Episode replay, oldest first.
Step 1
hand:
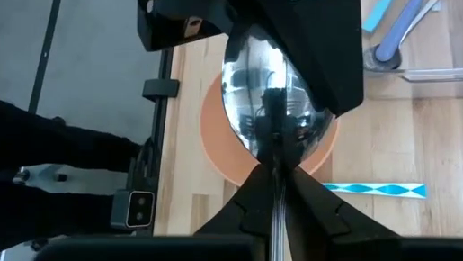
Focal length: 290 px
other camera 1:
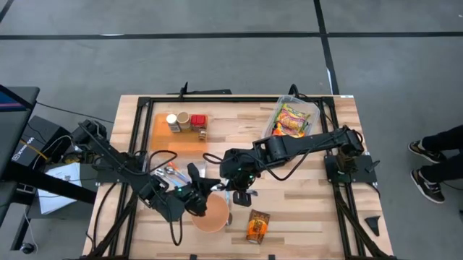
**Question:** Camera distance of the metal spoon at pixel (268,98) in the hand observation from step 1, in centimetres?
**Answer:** 8.9 cm, roughly.

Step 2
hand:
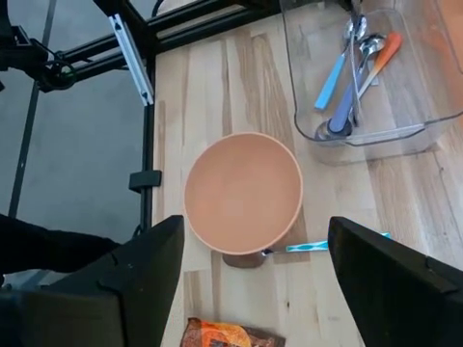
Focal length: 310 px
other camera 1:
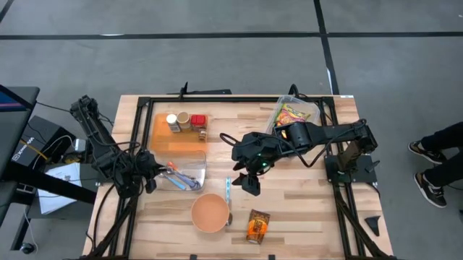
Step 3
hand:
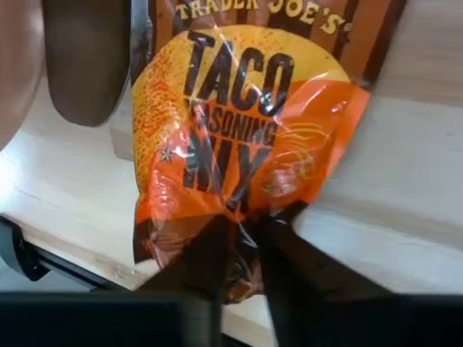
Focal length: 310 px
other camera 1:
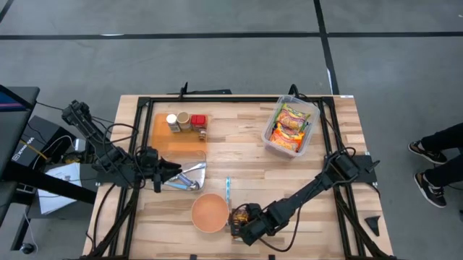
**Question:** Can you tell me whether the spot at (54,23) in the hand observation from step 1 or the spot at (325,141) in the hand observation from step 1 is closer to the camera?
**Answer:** The nearer one is the spot at (325,141) in the hand observation from step 1.

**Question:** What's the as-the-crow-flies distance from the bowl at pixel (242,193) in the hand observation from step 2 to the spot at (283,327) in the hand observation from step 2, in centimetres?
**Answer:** I get 17.5 cm.

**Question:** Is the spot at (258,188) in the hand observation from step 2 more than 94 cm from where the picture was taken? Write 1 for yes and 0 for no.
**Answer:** 0

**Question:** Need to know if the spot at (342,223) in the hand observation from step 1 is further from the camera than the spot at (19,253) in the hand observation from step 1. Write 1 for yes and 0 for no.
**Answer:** 0

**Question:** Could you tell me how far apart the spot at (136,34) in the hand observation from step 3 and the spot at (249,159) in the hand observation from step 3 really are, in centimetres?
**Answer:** They're about 5.3 cm apart.

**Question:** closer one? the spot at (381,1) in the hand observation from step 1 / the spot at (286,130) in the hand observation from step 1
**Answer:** Looks like the spot at (286,130) in the hand observation from step 1.

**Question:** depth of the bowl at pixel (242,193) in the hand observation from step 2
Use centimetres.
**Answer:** Roughly 43.4 cm.

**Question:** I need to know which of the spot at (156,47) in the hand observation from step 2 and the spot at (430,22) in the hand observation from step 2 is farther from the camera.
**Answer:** The spot at (156,47) in the hand observation from step 2 is further.

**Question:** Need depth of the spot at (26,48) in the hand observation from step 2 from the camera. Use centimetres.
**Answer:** About 57.6 cm from the camera.

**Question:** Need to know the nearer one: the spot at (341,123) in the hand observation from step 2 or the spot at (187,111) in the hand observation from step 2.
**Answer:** It looks like the spot at (341,123) in the hand observation from step 2 is nearer.

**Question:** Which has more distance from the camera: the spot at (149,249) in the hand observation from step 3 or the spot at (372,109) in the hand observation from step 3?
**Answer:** I think the spot at (149,249) in the hand observation from step 3.

